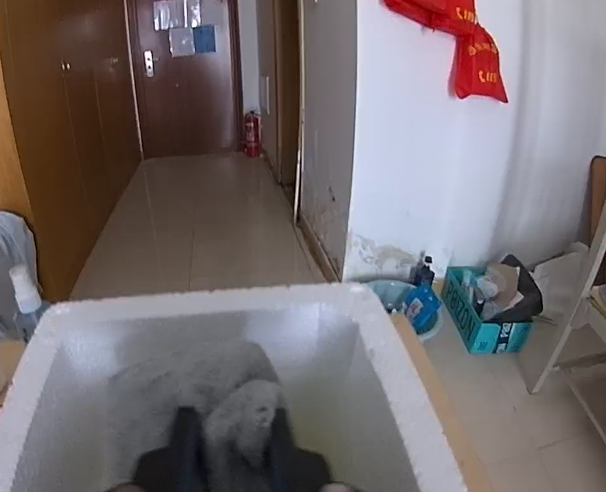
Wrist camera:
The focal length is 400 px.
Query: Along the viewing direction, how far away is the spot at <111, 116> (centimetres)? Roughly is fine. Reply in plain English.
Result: The spot at <111, 116> appears at a camera distance of 262 cm.
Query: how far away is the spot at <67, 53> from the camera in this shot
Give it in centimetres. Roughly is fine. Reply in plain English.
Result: Along the camera's viewing axis, the spot at <67, 53> is 170 cm out.
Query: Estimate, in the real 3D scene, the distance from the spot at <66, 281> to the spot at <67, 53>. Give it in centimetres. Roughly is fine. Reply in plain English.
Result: Between the spot at <66, 281> and the spot at <67, 53>, the distance is 127 cm.
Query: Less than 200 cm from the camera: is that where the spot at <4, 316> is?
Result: yes
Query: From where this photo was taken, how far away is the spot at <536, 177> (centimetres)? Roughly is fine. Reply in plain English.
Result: The spot at <536, 177> lies at roughly 160 cm from the camera.
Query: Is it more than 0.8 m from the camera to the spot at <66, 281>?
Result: yes
